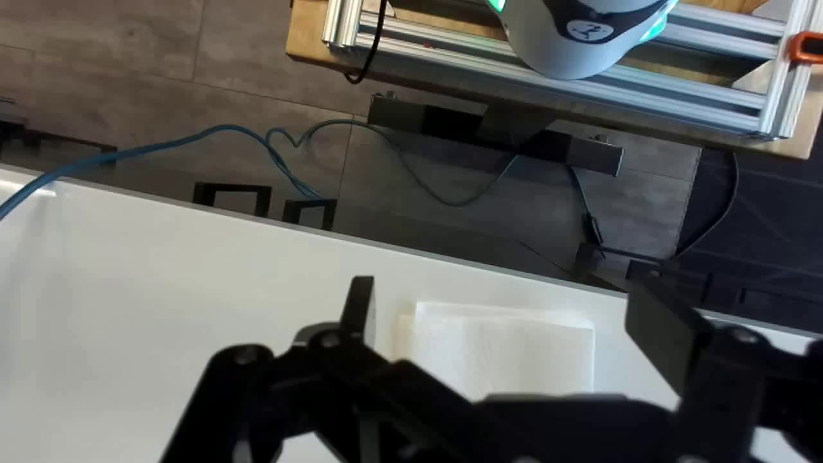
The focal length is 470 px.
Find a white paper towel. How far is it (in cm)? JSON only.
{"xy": [492, 349], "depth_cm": 42.0}
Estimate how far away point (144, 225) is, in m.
0.448
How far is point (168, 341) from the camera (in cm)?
45.8
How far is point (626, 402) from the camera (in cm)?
9.6
